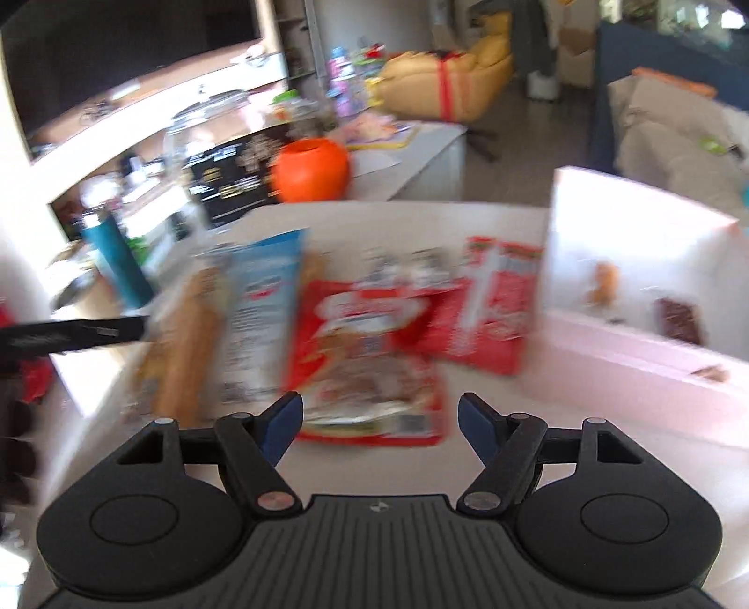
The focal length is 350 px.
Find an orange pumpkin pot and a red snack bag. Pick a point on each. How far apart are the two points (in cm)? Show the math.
Orange pumpkin pot: pixel (310, 170), depth ≈ 55.9 cm
Red snack bag: pixel (365, 392), depth ≈ 19.3 cm
Gap in the image plane ≈ 31.2 cm
Depth gap = 55.9 − 19.3 = 36.6 cm
Straight-line distance = √(gap in the image plane² + depth gap²) = √(31.2² + 36.6²) = 48.1 cm
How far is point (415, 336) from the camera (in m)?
0.223
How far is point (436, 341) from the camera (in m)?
0.218
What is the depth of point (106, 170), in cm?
131.6
